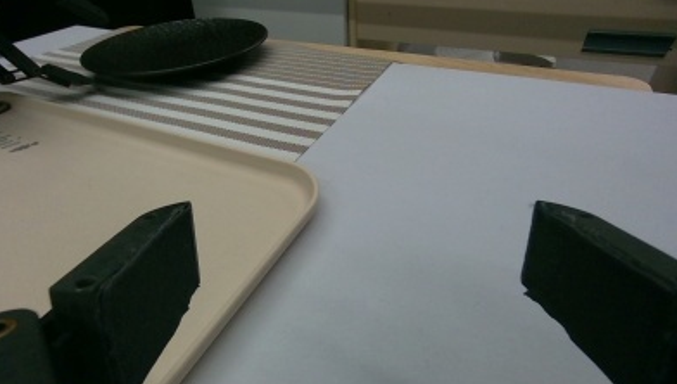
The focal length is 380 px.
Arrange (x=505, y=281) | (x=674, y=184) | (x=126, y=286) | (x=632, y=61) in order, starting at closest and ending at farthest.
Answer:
(x=126, y=286)
(x=505, y=281)
(x=674, y=184)
(x=632, y=61)

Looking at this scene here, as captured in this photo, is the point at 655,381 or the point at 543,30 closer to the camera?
the point at 655,381

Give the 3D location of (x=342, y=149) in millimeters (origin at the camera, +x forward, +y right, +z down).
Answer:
(269, 3, -30)

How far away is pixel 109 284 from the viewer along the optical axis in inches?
2.39

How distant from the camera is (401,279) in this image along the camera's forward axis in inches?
6.97

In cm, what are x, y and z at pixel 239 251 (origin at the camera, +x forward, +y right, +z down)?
(19.0, -5.1, 3.1)

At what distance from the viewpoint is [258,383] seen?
0.457ft

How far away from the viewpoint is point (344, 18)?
1412mm

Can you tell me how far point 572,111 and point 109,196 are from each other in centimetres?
34.8

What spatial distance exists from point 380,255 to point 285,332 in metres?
0.061

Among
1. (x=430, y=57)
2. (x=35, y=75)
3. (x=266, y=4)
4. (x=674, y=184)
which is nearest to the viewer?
(x=674, y=184)

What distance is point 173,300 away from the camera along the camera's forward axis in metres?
0.082

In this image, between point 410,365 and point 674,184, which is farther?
point 674,184

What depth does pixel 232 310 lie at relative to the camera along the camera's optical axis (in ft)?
0.506

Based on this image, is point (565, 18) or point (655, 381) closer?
point (655, 381)

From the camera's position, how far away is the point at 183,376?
134 millimetres

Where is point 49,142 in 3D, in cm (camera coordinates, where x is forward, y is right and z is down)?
(28.7, -22.9, -3.9)

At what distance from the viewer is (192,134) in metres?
0.294

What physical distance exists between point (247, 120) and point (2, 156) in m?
0.184

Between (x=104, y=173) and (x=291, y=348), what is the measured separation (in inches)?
7.41

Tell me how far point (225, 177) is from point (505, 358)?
0.602 feet

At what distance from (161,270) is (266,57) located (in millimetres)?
400

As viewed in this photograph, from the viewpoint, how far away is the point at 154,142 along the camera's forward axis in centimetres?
27.7
